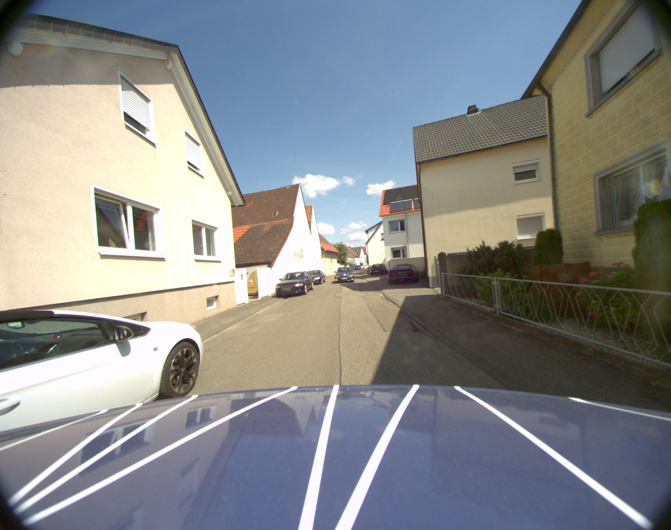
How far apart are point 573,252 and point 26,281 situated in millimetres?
11748

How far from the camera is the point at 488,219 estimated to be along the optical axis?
37.0ft

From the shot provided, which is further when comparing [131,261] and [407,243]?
[407,243]

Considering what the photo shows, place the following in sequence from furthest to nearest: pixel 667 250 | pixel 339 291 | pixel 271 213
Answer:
pixel 271 213
pixel 339 291
pixel 667 250

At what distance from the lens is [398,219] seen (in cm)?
2476

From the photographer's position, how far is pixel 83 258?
4553 mm

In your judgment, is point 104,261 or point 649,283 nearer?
point 649,283

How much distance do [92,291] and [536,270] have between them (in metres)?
10.3

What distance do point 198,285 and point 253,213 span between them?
58.4 feet

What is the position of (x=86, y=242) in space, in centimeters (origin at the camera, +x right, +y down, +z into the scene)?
(-490, -49, 462)

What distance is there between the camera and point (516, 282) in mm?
7119

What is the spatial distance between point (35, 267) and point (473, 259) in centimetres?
1013

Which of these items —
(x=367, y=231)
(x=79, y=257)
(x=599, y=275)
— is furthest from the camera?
(x=367, y=231)

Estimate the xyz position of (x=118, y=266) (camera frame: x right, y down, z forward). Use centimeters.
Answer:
(-486, -3, 524)

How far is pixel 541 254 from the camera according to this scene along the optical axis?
20.4ft

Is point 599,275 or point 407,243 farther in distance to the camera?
point 407,243

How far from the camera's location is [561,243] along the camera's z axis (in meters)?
6.02

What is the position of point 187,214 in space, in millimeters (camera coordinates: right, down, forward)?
(-4937, -1742, 7809)

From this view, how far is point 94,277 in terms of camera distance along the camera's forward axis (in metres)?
4.72

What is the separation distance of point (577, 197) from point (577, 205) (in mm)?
225

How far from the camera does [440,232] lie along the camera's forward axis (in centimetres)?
1202

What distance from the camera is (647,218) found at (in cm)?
343

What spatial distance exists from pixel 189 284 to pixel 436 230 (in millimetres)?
11116
